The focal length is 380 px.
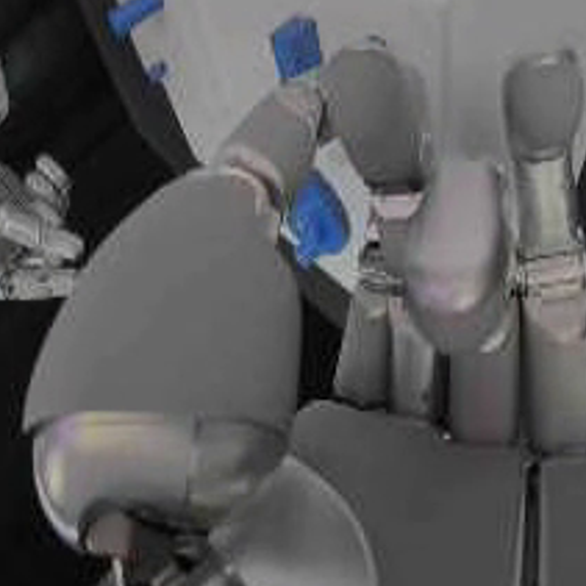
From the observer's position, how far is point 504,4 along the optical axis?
0.083m

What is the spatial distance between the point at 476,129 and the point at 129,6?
0.719ft

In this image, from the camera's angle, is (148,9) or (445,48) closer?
(445,48)

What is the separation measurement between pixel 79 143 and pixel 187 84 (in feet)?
3.863

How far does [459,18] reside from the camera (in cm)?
9.6

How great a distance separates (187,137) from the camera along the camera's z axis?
40.3 centimetres

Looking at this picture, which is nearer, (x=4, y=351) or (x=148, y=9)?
(x=148, y=9)

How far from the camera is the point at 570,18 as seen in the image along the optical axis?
71 mm

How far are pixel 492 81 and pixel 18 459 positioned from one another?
104.5 centimetres

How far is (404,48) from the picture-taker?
0.110 meters

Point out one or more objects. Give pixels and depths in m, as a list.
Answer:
- small blue plastic block (317, 220): 0.233 m

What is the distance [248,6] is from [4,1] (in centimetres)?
120.8

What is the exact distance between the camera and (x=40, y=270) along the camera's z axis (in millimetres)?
308

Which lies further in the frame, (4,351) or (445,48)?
(4,351)

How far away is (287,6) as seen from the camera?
0.140 m

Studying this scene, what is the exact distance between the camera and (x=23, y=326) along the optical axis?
93.7cm

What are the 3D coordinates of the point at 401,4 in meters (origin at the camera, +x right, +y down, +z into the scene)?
(0.034, -0.072, 0.100)

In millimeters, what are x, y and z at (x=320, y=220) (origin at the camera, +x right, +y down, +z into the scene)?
(17, -36, 231)
